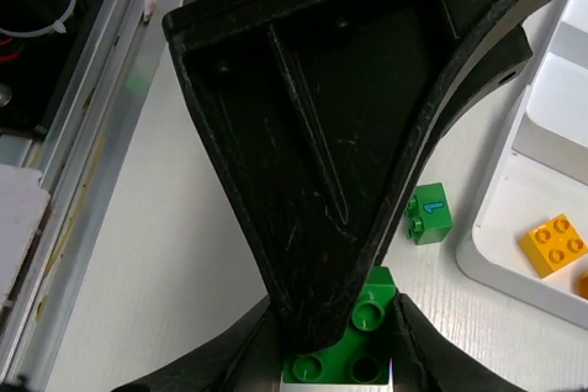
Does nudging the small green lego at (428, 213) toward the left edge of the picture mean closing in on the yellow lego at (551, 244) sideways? no
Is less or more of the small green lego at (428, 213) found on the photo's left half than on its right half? less
